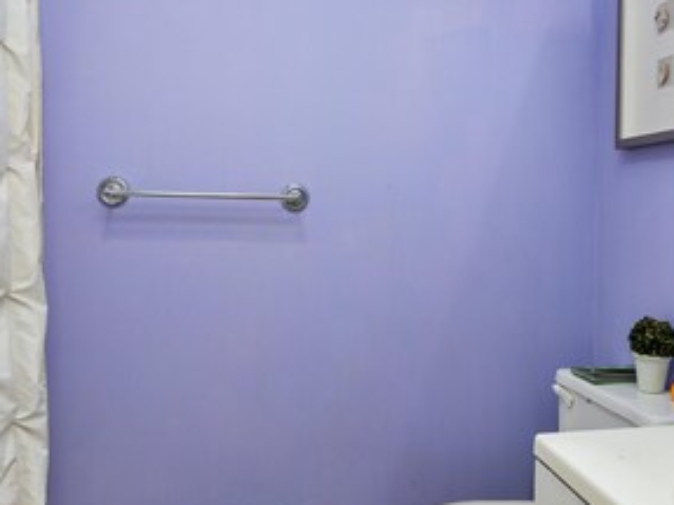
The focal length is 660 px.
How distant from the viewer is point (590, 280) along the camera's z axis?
69.5 inches

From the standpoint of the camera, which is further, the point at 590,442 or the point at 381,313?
the point at 381,313

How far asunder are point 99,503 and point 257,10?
1235 millimetres

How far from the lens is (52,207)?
1651 millimetres

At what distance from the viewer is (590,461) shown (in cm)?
86

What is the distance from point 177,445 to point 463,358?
736 millimetres

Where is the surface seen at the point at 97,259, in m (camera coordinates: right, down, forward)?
(-0.54, 0.01, 1.67)

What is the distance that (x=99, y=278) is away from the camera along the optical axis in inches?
65.9

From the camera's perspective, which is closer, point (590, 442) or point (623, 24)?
point (590, 442)

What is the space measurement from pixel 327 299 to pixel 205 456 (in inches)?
18.7

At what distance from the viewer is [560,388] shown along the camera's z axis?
5.07ft

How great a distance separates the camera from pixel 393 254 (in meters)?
1.72

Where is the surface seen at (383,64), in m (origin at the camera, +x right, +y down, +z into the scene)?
(0.13, -0.49, 1.69)

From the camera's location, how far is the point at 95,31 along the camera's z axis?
1.63 metres

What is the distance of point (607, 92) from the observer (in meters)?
1.71

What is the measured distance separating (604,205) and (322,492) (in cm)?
105

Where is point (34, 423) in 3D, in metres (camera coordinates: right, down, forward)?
(-0.60, 0.35, 1.51)

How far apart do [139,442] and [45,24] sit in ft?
3.27

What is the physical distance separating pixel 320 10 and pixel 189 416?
105 cm

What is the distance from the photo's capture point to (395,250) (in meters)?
1.72
